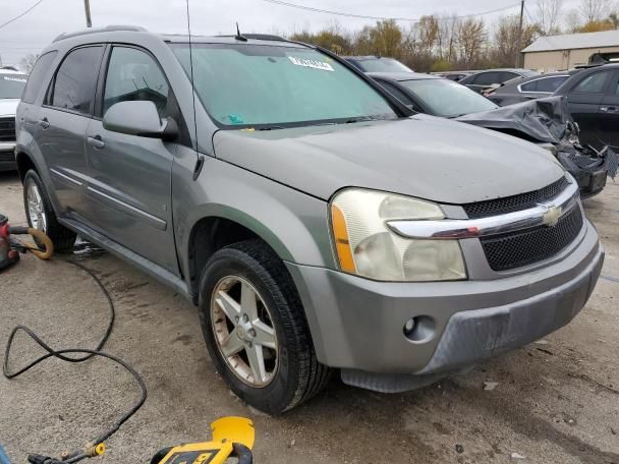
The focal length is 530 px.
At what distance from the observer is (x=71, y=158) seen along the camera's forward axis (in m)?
3.69

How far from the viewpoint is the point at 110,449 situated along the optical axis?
7.48ft

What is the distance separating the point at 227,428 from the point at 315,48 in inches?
108

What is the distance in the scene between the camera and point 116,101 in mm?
3316

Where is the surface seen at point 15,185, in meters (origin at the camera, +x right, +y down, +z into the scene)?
(-4.58, -0.72, 8.17)

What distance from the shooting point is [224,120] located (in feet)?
8.55

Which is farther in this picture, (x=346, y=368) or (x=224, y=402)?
(x=224, y=402)

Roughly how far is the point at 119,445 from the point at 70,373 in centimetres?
72

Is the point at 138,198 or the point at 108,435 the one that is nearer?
the point at 108,435

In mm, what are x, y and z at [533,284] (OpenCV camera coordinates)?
(864, 202, 2045)

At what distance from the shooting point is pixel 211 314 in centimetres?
256

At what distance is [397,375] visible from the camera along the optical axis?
2053 millimetres

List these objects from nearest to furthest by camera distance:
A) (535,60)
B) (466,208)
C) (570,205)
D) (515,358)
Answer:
1. (466,208)
2. (570,205)
3. (515,358)
4. (535,60)

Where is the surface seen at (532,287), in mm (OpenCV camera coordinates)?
(859, 213, 2044)

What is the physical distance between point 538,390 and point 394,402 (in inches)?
28.7

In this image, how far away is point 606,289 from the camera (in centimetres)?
387

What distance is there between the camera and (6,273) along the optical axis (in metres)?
4.35

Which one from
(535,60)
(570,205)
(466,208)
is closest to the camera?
(466,208)

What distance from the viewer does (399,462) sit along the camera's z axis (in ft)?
7.13

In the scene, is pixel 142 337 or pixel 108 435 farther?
pixel 142 337

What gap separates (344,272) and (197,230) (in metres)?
0.98

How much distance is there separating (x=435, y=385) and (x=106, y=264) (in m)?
3.03

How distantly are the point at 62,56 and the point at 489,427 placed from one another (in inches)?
155
